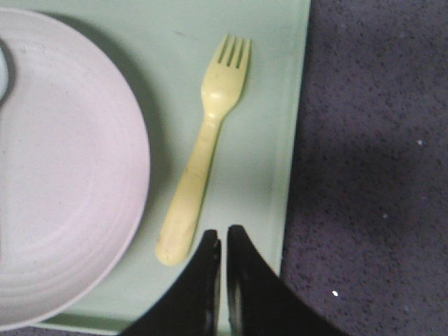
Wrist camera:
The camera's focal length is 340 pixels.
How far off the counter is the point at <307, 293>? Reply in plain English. Measured up from the counter, the point at <307, 293> is at 0.0 inches.
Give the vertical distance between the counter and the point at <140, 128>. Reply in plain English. Measured up from the counter, the point at <140, 128> is at 0.9 inches.
